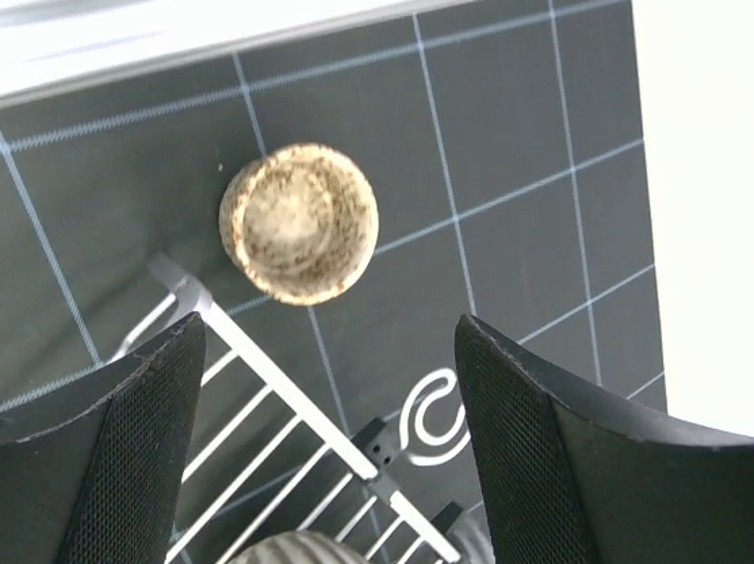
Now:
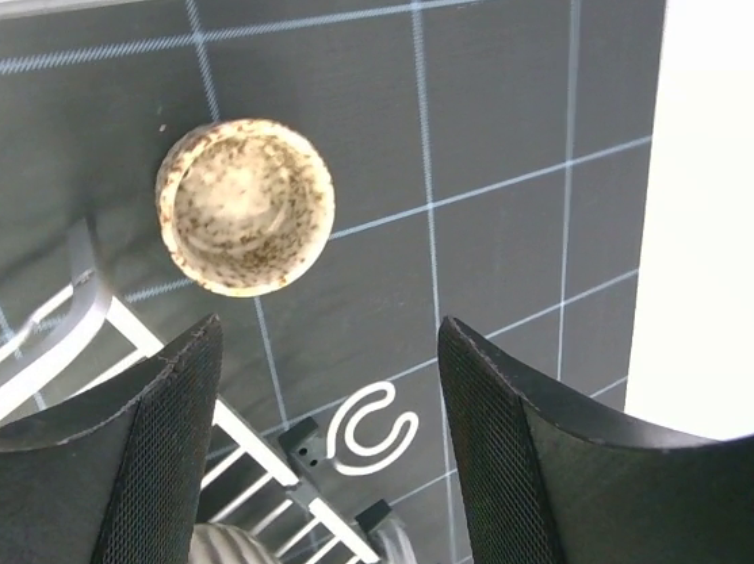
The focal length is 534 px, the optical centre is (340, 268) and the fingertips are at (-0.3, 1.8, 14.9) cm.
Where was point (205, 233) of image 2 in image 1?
[264, 256]
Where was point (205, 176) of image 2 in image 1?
[260, 205]
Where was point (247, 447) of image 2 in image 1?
[331, 442]
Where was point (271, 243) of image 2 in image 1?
[322, 260]
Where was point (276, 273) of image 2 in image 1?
[334, 281]
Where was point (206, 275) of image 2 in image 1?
[274, 286]
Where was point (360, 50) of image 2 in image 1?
[379, 87]
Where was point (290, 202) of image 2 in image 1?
[334, 222]
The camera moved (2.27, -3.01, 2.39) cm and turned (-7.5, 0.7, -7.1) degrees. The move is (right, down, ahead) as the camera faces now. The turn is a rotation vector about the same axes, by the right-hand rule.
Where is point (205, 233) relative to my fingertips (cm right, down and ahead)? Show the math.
In image 1: (264, 256)
Lens distortion: small
With the camera's turn undone = (264, 256) rotated by (7.5, -0.7, 7.1) degrees = (263, 176)
Disparity in x = 263 − 205 = 58 px
Pixels from centre = 263 − 340 = -77 px
Depth = (focal length × move right − pixels from centre × move ahead) ÷ disparity = (534 × 2.27 − (-77) × 2.39) ÷ 58 = (1212.18 − (-184.03)) ÷ 58 = 1396.21 ÷ 58 = 24.1 cm
Right of the camera = (x − centre x) × depth ÷ focal length = (205 − 340) × 24.1 ÷ 534 = -6.1 cm
Down from the camera = (y − centre y) × depth ÷ focal length = (233 − 268) × 24.1 ÷ 534 = -1.6 cm
From the fingertips = (right, down, depth) − fingertips = (-6.1, -1.6, 24.1) − (-0.3, 1.8, 14.9) = (-5.8, -3.4, 9.2) cm
Would closing now pinch that exact spot? no
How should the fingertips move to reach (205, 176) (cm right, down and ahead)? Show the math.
In image 1: (260, 205)
Lens distortion: small
With the camera's turn undone = (260, 205) rotated by (7.5, -0.7, 7.1) degrees = (264, 122)
Disparity in x = 264 − 205 = 59 px
Pixels from centre = 264 − 340 = -76 px
Depth = (focal length × move right − pixels from centre × move ahead) ÷ disparity = (534 × 2.27 − (-76) × 2.39) ÷ 59 = (1212.18 − (-181.64)) ÷ 59 = 1393.82 ÷ 59 = 23.6 cm
Right of the camera = (x − centre x) × depth ÷ focal length = (205 − 340) × 23.6 ÷ 534 = -6.0 cm
Down from the camera = (y − centre y) × depth ÷ focal length = (176 − 268) × 23.6 ÷ 534 = -4.1 cm
From the fingertips = (right, down, depth) − fingertips = (-6.0, -4.1, 23.6) − (-0.3, 1.8, 14.9) = (-5.7, -5.9, 8.7) cm
Would closing now pinch that exact spot? no
